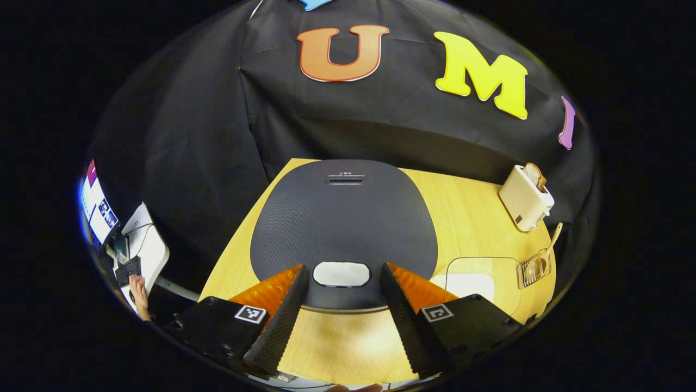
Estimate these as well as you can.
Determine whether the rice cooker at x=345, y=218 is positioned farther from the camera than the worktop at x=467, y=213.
nope
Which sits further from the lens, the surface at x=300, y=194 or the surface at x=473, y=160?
the surface at x=473, y=160
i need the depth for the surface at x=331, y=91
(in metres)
0.441 m
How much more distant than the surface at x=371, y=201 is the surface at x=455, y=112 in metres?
0.165 m
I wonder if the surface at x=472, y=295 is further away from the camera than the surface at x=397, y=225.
nope
